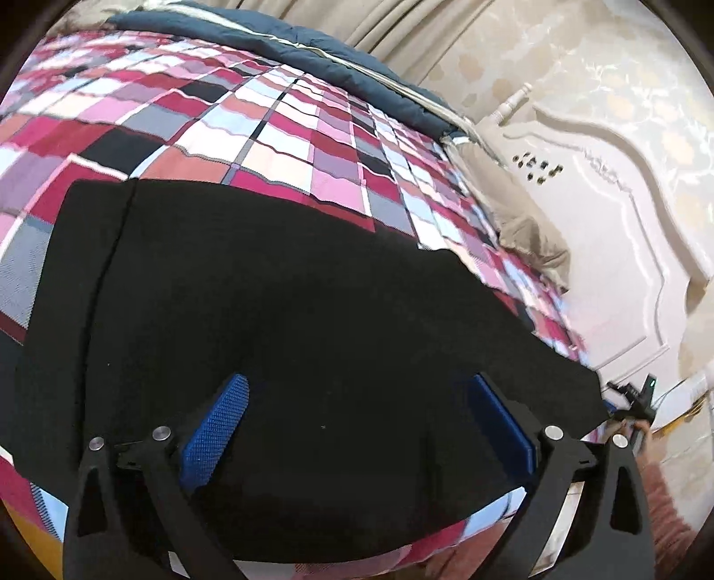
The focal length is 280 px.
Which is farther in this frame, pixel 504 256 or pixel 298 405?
pixel 504 256

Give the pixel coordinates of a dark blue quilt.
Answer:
(285, 40)

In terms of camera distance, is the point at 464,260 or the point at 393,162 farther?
the point at 393,162

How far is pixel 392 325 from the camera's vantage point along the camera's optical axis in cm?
16.2

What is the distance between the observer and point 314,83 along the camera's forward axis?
1.682ft

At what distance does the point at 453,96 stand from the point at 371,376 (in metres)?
1.724

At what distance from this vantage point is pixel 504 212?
549mm

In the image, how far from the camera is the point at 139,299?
0.089 metres

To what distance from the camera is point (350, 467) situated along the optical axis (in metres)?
0.102

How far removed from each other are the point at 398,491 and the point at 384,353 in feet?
0.245

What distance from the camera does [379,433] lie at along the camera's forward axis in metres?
0.119

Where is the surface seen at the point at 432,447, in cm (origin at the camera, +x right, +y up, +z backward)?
(3.9, -7.8, -12.5)

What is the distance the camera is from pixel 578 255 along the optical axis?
672 mm

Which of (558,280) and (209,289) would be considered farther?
(558,280)

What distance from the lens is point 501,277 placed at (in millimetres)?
421

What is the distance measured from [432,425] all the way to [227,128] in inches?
12.26

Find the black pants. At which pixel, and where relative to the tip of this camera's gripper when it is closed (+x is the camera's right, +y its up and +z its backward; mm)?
(285, 321), offset (-34, 24, 2)

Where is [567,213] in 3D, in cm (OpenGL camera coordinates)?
(74.5, 30.2, -72.4)

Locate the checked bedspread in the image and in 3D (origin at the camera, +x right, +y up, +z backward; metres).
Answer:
(277, 133), at (-0.093, 0.192, -0.265)
